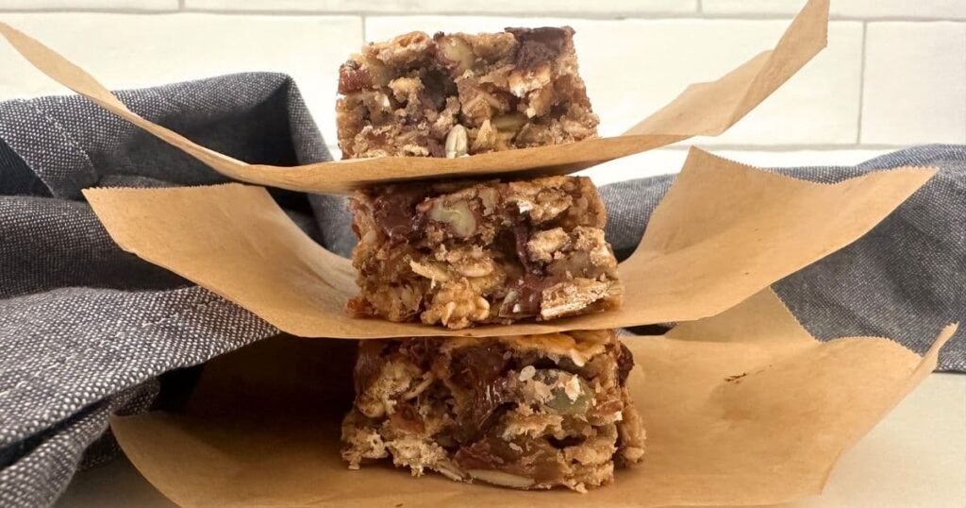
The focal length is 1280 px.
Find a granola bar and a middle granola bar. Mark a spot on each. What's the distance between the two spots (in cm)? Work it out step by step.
Granola bar: pixel (495, 408), depth ~ 23.3 cm
Middle granola bar: pixel (483, 251), depth ~ 23.5 cm
Offset in the image plane ~ 2.8 cm
Depth offset = 23.5 - 23.3 = 0.2 cm
Straight-line distance = sqrt(offset in the image plane**2 + depth offset**2) = sqrt(2.8**2 + 0.2**2) = 2.8 cm
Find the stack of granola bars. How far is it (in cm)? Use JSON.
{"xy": [484, 267], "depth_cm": 23.2}
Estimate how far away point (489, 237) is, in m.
0.234
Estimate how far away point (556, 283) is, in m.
0.232
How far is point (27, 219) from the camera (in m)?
0.276
